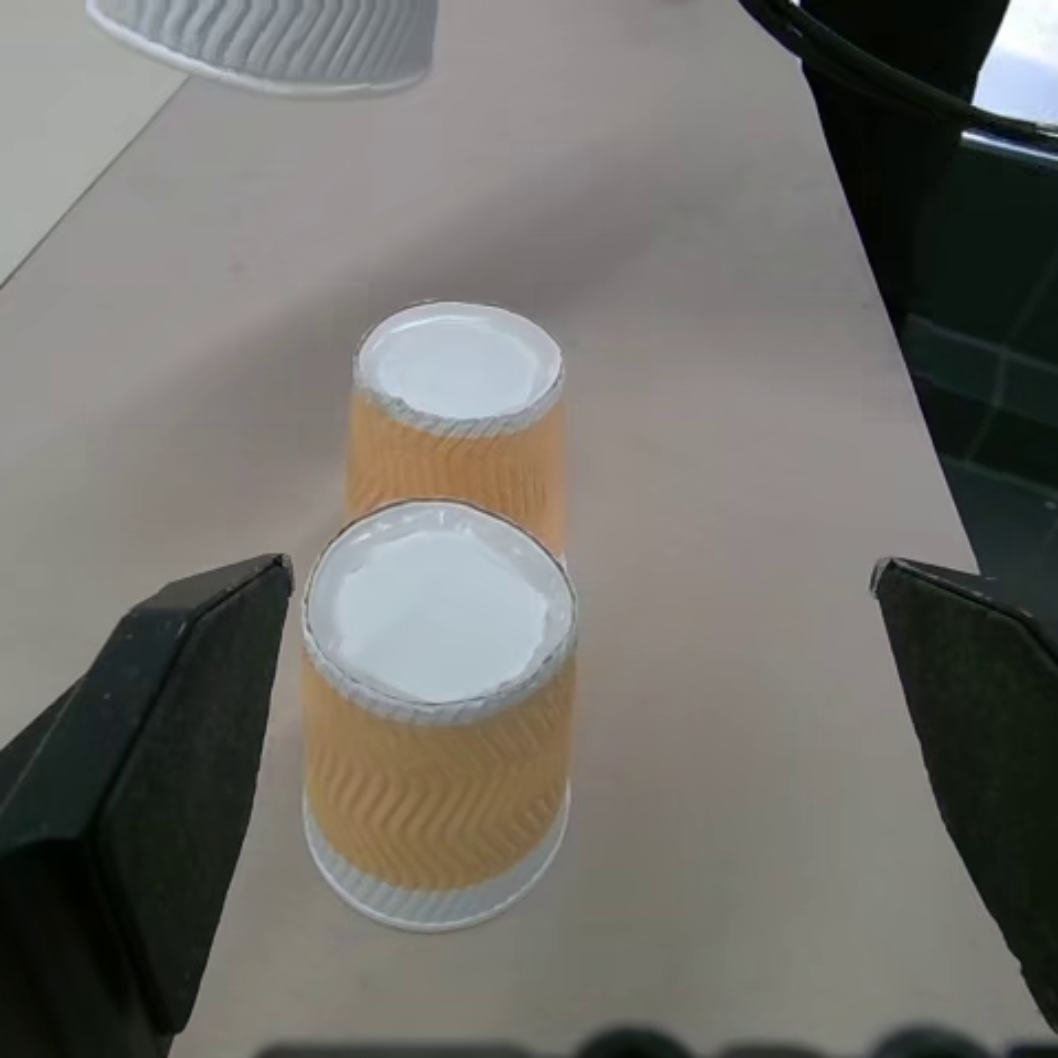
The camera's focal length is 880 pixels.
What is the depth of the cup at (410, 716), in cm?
17.2
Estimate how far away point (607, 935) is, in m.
0.202
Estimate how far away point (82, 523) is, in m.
0.277
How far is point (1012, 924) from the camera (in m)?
0.078
